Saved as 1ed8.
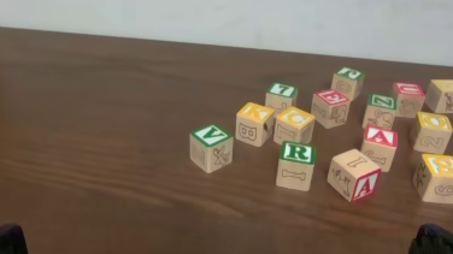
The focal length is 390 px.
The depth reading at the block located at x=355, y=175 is 12.6 inches.
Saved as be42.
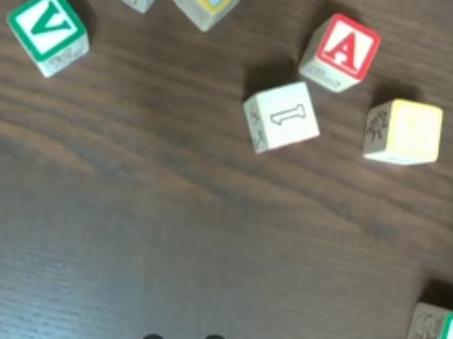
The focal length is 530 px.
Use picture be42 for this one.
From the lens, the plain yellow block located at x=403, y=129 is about 11.3 inches away.
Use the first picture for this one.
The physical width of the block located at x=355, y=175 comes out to 1.8 inches.
